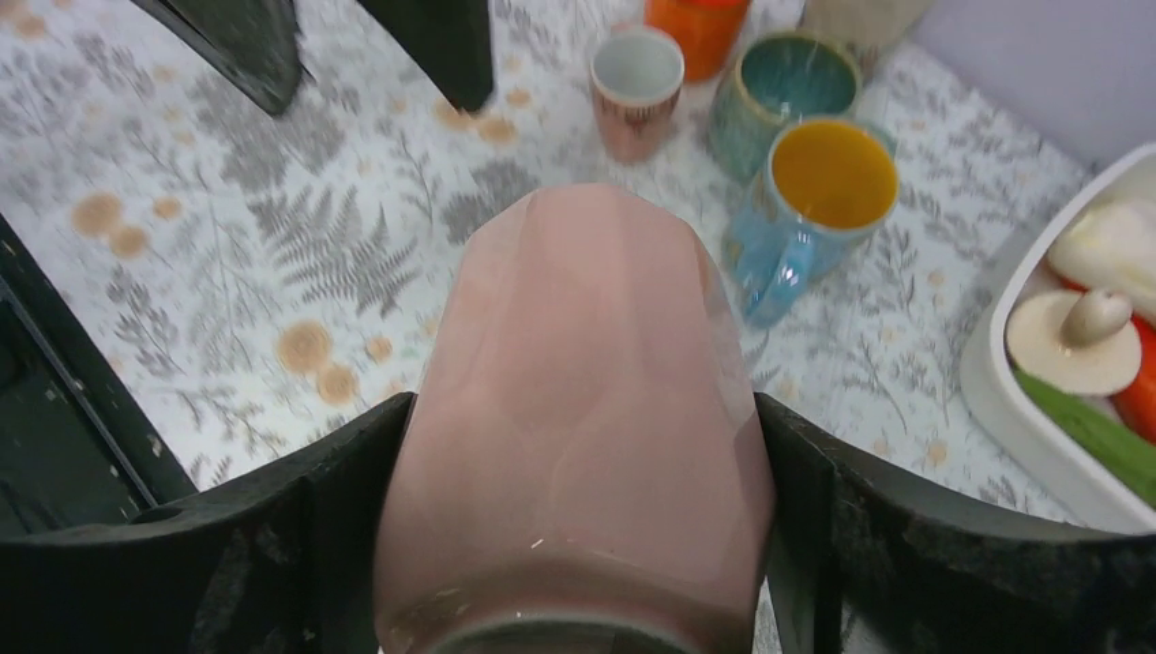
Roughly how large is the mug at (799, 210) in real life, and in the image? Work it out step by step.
Real size ≈ 13.7 cm
Edges: (733, 276), (880, 130)
Size in the image = √((880 - 733)² + (276 - 130)²) = 207 px
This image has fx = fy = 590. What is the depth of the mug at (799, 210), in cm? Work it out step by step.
Distance from the camera = focal length × real size / size in the image = 590 × 13.7 / 207 = 39.0 cm
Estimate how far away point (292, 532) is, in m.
0.082
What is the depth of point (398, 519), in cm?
9.2
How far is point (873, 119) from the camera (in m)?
0.522
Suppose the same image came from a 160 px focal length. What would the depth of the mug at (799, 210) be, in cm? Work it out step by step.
Distance from the camera = focal length × real size / size in the image = 160 × 13.7 / 207 = 10.6 cm
